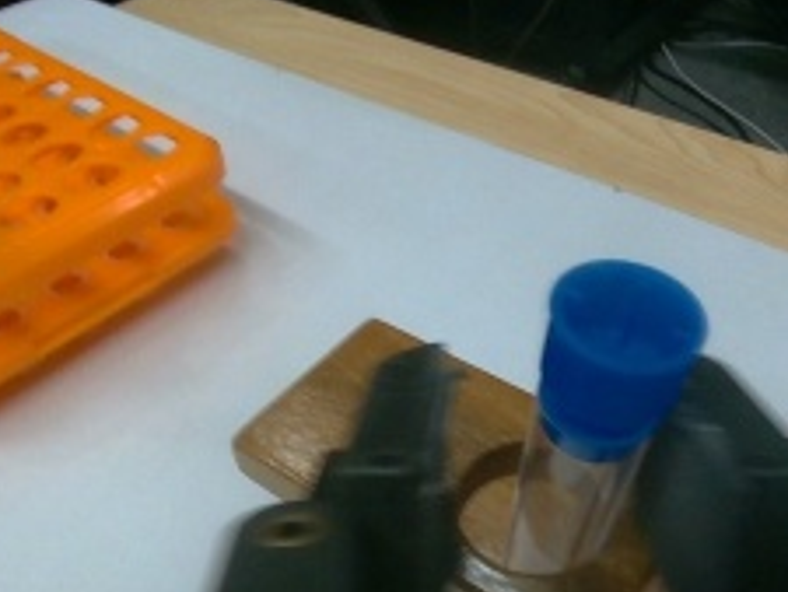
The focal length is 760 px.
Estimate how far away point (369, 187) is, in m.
0.32
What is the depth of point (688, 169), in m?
0.35
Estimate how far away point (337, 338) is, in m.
0.26
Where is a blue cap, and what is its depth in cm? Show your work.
Location: (625, 334)
Opposite edges: (568, 448), (651, 266)
Size in pixels = sqrt((651 - 568)^2 + (448 - 266)^2) = 200 px
True size ≈ 1.8 cm
Depth = focal length * true size / size in pixels = 760 * 1.8 / 200 = 6.8 cm
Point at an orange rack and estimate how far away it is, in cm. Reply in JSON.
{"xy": [22, 190], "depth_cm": 23.8}
